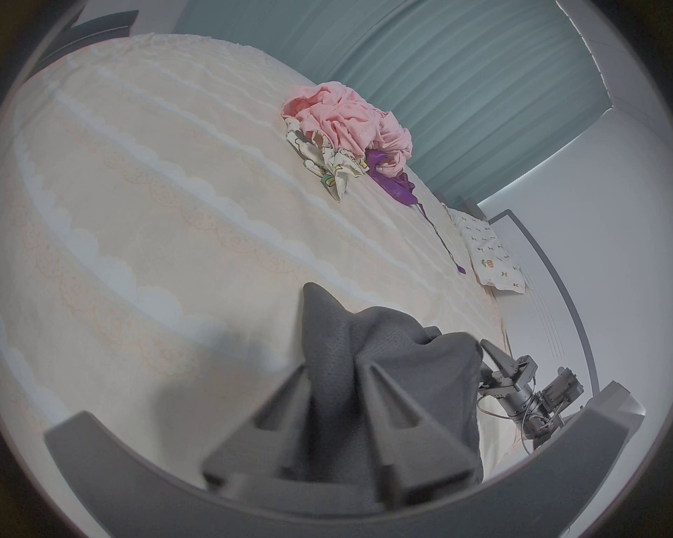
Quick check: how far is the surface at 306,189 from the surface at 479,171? Looks like 1788 mm.
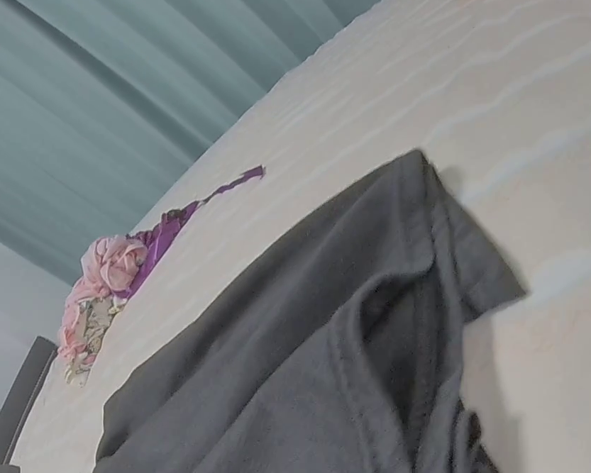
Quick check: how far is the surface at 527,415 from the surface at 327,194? Looks like 234 mm.
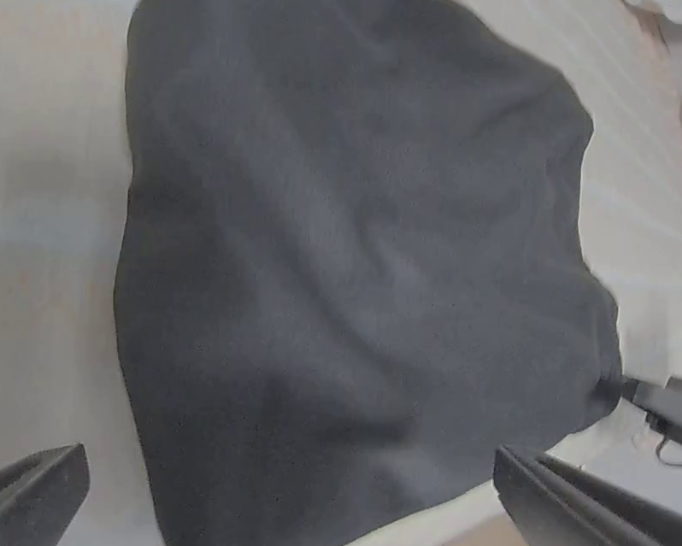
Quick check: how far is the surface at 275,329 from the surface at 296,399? Looks like 23 mm.
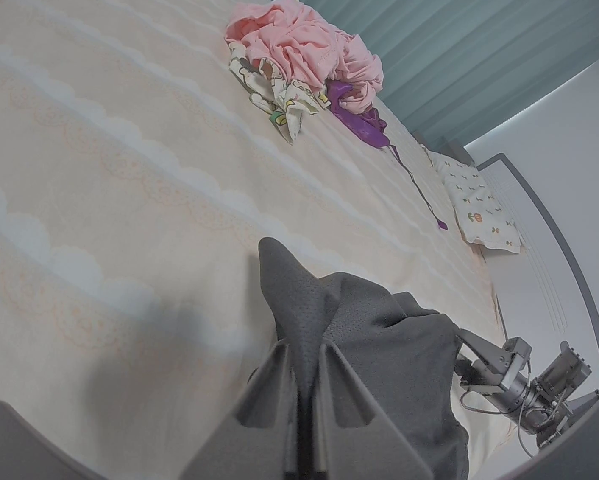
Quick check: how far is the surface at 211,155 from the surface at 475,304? Looks like 724 mm.
